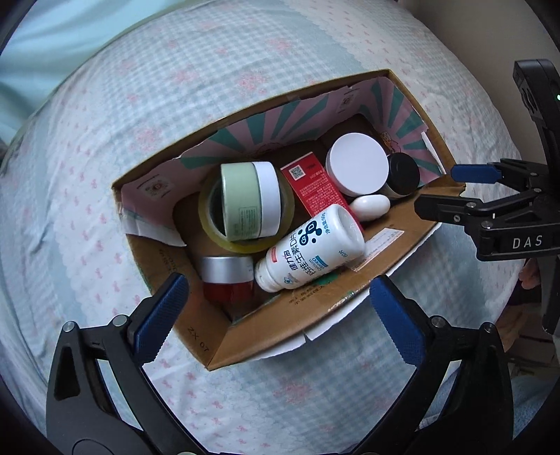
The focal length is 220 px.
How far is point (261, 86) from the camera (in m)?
0.266
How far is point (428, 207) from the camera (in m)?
0.123
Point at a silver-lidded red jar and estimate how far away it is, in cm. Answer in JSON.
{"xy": [228, 276], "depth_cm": 18.0}
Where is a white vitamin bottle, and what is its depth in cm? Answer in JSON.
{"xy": [311, 250], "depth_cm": 16.4}
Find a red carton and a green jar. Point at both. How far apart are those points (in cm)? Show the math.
Red carton: at (315, 190), depth ≈ 21.2 cm
Green jar: at (250, 203), depth ≈ 15.7 cm
Offset across the image ≈ 5.8 cm
Depth offset = 21.2 - 15.7 = 5.5 cm
Distance = √(offset across the image² + depth offset²) = √(5.8² + 5.5²) = 8.0 cm
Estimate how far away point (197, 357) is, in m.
0.125
